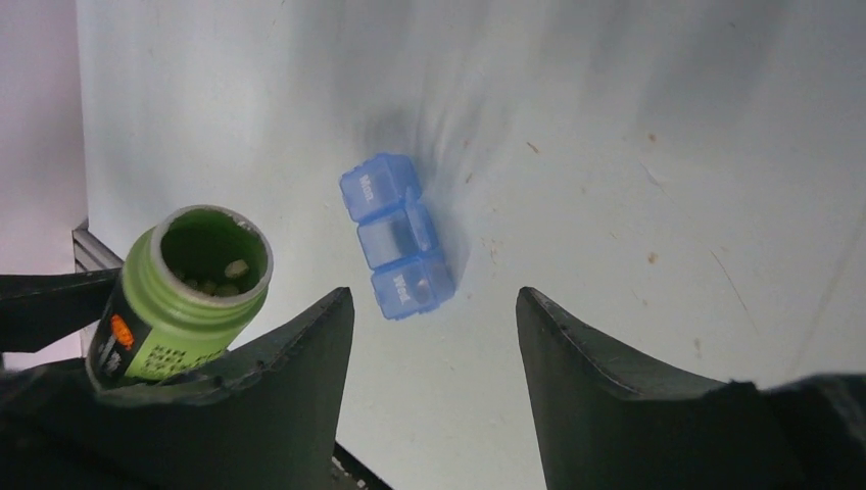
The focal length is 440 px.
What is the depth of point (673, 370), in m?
0.082
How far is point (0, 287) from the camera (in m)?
0.168
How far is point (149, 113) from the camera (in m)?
0.413
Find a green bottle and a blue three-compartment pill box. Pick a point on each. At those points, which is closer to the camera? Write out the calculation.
Green bottle: at (190, 291), depth: about 14.2 cm
Blue three-compartment pill box: at (413, 285), depth: about 23.2 cm
Comparison: 14.2 < 23.2
Closer: green bottle
